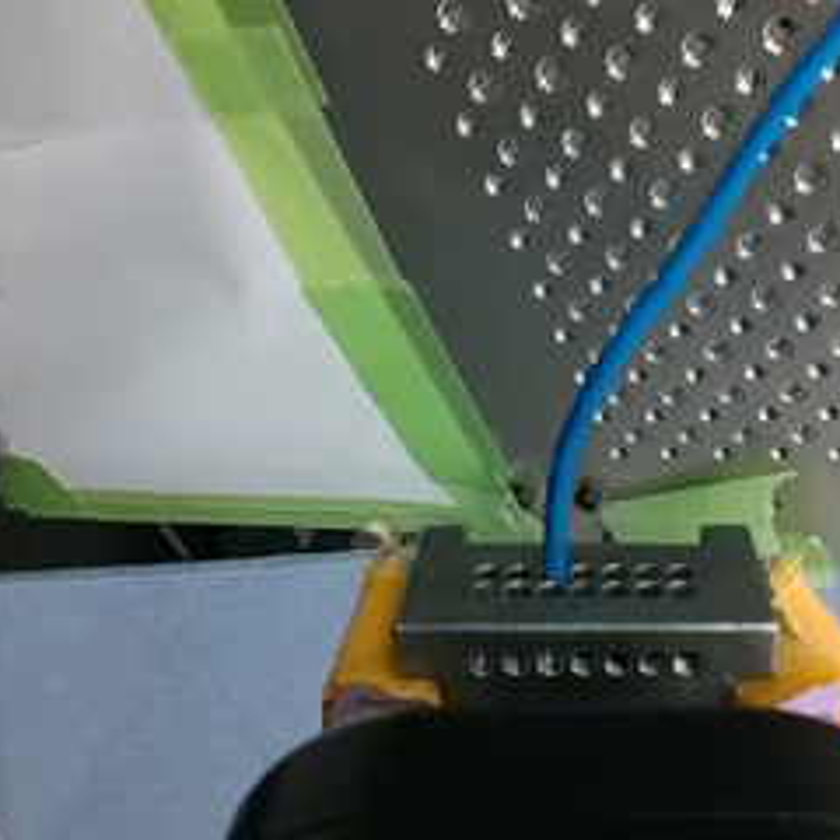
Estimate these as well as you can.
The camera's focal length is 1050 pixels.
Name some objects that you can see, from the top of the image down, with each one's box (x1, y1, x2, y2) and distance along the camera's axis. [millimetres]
green tape: [0, 0, 542, 539], 299 mm
green tape: [598, 469, 836, 584], 404 mm

